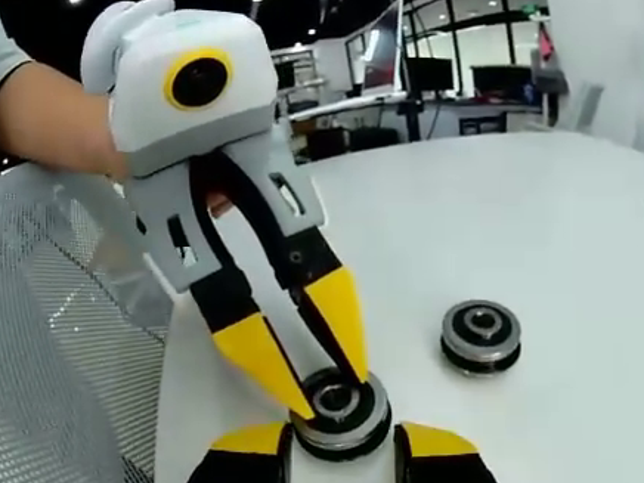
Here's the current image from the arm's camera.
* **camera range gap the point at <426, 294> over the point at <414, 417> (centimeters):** 7.6
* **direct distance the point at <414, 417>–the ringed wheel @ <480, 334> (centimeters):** 5.0
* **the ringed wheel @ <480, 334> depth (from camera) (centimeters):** 12.8
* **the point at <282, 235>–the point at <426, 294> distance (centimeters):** 11.3
